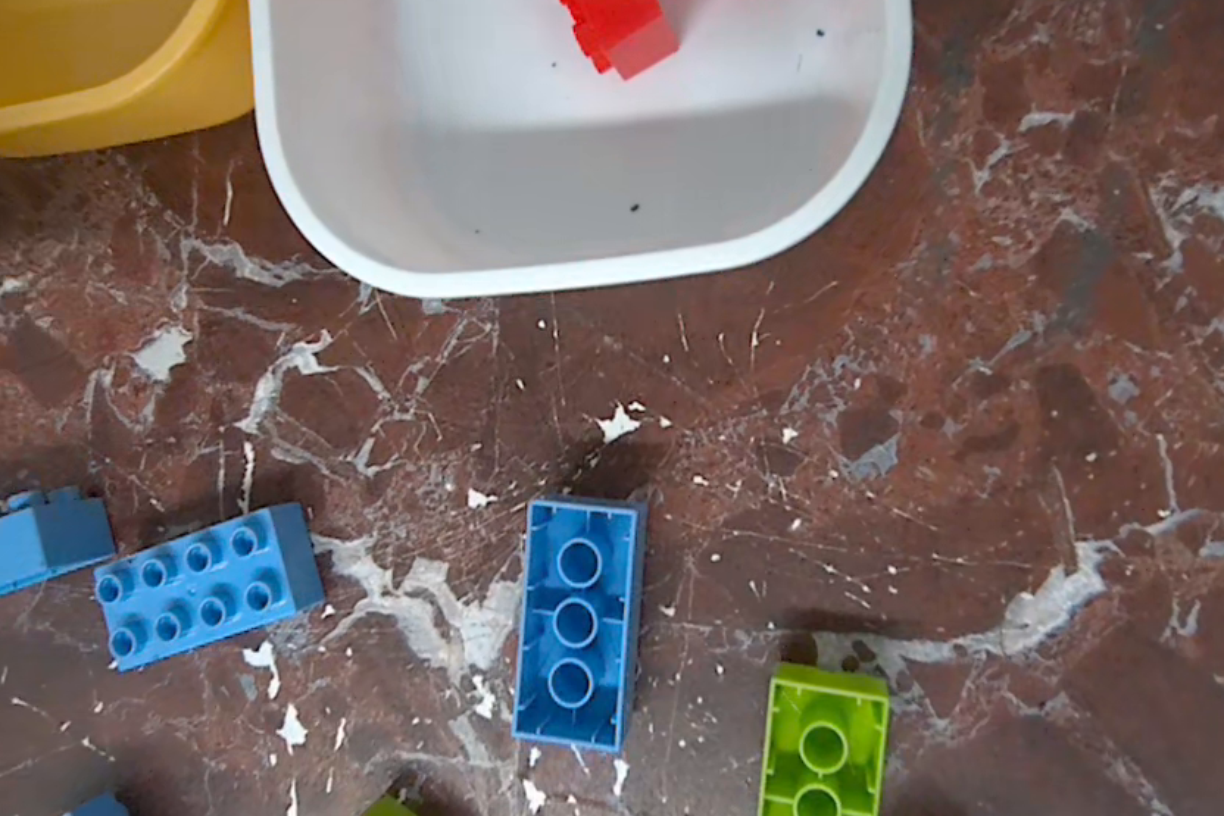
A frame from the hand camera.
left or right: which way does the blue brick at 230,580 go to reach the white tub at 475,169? right
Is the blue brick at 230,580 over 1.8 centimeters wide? yep
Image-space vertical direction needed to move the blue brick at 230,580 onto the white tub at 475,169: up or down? up
